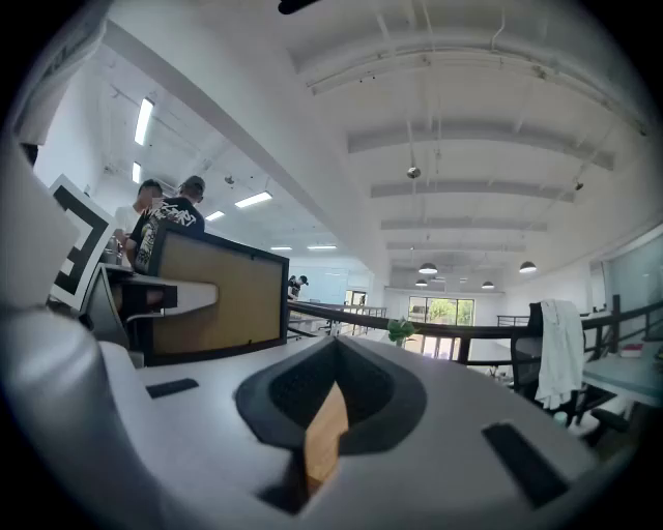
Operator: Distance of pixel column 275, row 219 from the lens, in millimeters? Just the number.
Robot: 5333
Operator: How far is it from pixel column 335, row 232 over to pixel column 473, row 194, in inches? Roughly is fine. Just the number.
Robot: 127
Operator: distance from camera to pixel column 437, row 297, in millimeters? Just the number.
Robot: 5414
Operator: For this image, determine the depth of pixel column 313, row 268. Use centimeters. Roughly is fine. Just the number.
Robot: 624
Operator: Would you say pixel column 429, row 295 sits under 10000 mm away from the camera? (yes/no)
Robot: Yes
